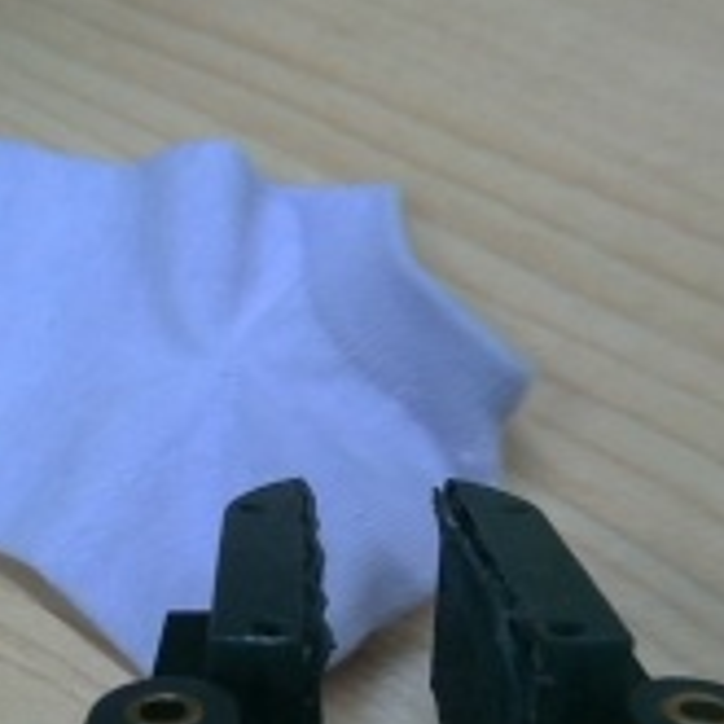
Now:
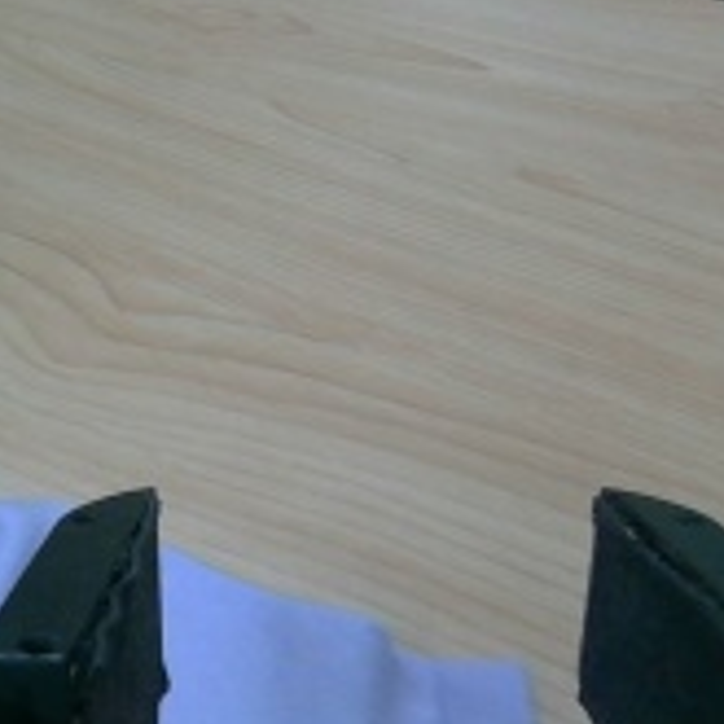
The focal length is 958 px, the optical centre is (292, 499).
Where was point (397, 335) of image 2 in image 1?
out of view
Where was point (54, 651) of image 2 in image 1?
on the gripper
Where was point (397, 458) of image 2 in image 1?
out of view
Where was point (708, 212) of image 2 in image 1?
out of view
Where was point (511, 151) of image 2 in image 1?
out of view
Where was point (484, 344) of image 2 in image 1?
out of view
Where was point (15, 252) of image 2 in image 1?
out of view
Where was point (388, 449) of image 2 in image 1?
out of view
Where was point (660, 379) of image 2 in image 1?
out of view
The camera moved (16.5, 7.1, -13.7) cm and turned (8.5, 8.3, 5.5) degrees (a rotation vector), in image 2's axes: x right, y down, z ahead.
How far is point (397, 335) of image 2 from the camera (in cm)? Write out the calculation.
In image 1: out of view, so can't triangulate
Estimated depth ≈ 24.8 cm
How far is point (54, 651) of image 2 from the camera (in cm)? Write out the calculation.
In image 1: it moves with the camera, so can't triangulate
Estimated depth ≈ 7.2 cm
